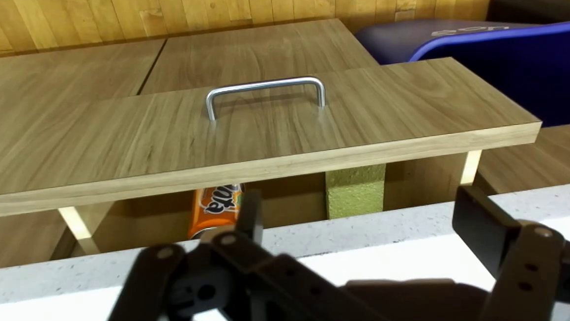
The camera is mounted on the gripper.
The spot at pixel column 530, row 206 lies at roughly 29 centimetres from the camera.
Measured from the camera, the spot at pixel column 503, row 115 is 30 centimetres away.
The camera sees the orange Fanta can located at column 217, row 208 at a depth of 34 centimetres.
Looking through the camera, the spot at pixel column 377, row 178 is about 41 centimetres away.
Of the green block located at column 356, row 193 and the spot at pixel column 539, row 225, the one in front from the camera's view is the spot at pixel column 539, row 225.
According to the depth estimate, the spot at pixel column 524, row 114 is 30 centimetres from the camera.
